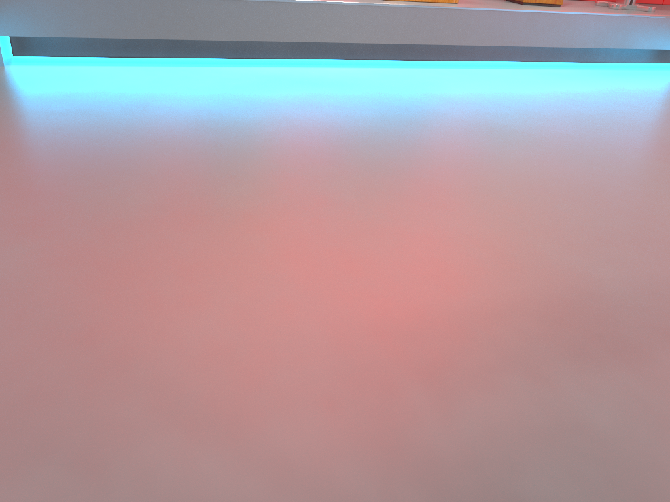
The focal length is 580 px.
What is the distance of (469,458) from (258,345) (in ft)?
0.92

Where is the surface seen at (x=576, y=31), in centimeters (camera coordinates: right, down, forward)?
(110, -100, 264)

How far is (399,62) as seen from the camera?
260 cm

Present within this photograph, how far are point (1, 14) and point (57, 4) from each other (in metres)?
0.18

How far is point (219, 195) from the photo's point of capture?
3.69 ft

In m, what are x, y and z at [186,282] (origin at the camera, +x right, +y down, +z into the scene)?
(-0.21, 0.04, 0.84)

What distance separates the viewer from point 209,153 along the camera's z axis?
4.40 ft

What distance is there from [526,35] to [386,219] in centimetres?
189

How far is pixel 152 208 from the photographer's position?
105cm

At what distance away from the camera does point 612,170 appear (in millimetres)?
1419

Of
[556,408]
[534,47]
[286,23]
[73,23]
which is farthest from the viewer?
[534,47]

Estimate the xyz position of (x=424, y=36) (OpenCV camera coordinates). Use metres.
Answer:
(0.37, -0.90, 2.43)

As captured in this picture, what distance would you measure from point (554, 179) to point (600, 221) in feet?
0.75

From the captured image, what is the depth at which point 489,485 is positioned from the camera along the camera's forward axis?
21.6 inches

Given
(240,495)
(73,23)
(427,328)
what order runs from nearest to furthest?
(240,495) < (427,328) < (73,23)

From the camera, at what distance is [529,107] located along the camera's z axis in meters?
1.97

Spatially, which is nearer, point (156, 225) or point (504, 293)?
point (504, 293)

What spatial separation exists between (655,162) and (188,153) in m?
1.18

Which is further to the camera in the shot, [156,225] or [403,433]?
[156,225]

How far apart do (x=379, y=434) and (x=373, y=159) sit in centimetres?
88

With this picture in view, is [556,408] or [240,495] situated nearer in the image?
[240,495]

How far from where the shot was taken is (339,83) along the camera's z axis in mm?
2111

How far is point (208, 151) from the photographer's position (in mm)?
1349
